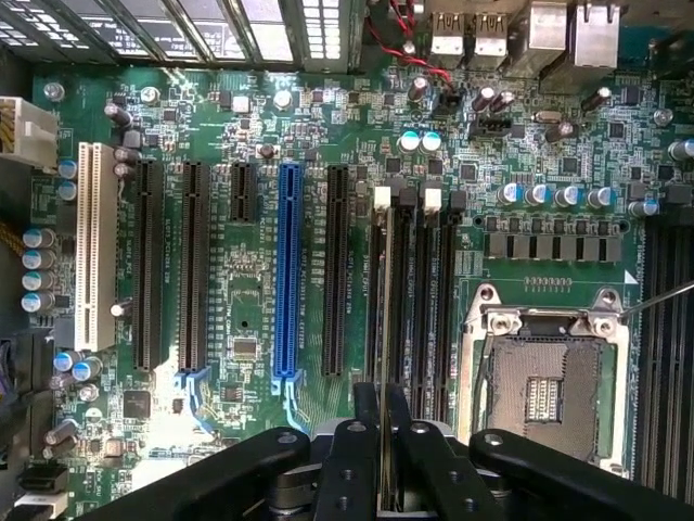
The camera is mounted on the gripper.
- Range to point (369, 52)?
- 18.7 centimetres
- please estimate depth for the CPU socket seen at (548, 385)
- 19.1 centimetres
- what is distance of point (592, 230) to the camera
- 19.1 centimetres
